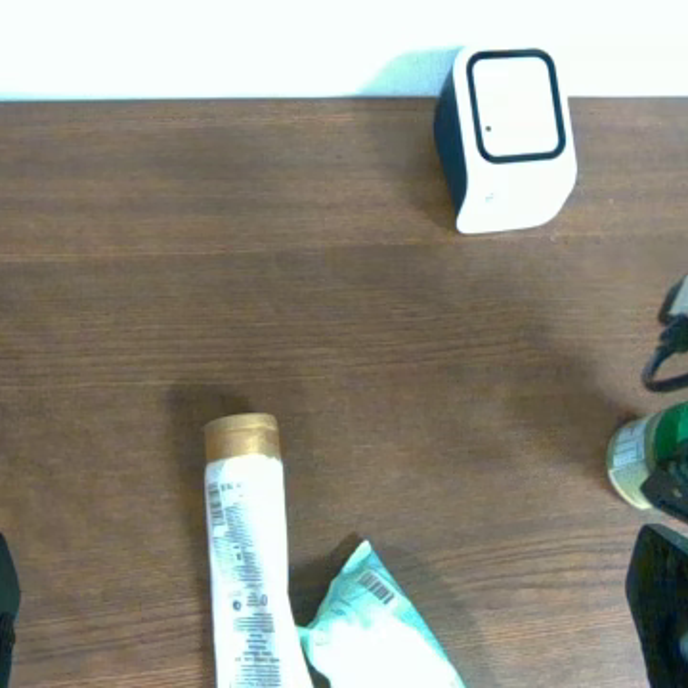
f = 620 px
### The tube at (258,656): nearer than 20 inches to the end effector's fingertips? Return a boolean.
true

